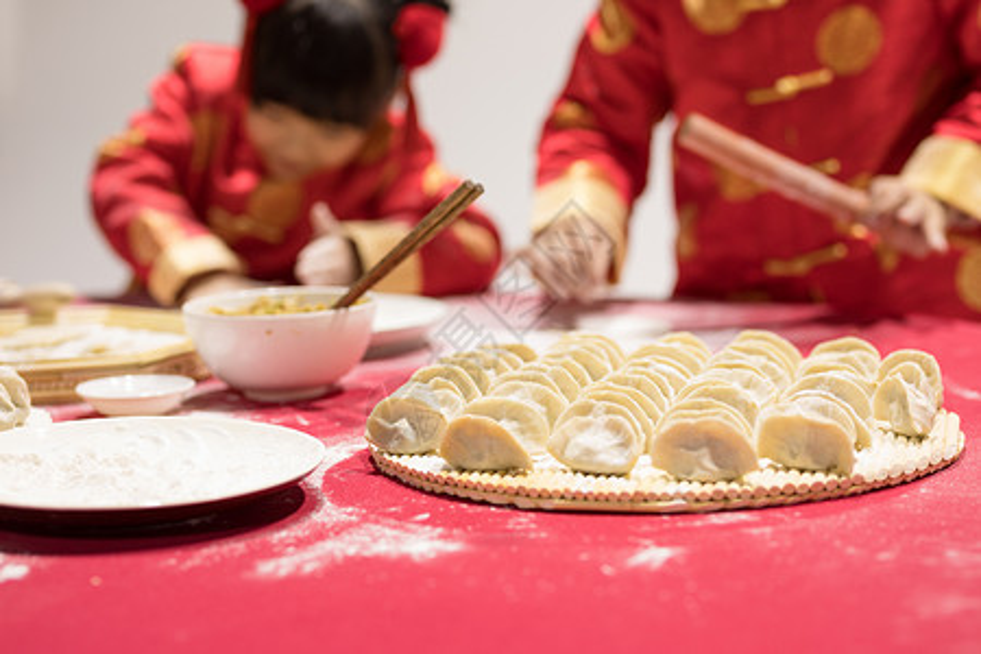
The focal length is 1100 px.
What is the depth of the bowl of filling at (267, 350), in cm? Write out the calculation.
Endpoints: (185, 329), (373, 321)
True span ~ 21.9 cm
Span in the image = sqrt((373 - 185)**2 + (329 - 321)**2) = 188 px
Depth = focal length * true span / span in the image = 1100 * 21.9 / 188 = 128.1 cm
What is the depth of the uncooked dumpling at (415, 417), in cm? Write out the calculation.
Endpoints: (372, 409), (461, 409)
True span ~ 8.0 cm
Span in the image = 461 - 372 = 89 px
Depth = focal length * true span / span in the image = 1100 * 8.0 / 89 = 98.9 cm
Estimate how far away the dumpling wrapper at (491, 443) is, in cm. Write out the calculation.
Endpoints: (439, 452), (530, 455)
True span ~ 7.5 cm
Span in the image = sqrt((530 - 439)**2 + (455 - 452)**2) = 91 px
Depth = focal length * true span / span in the image = 1100 * 7.5 / 91 = 90.7 cm
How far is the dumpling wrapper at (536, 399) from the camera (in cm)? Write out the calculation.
Endpoints: (498, 382), (562, 412)
True span ~ 6.4 cm
Span in the image = sqrt((562 - 498)**2 + (412 - 382)**2) = 71 px
Depth = focal length * true span / span in the image = 1100 * 6.4 / 71 = 99.2 cm
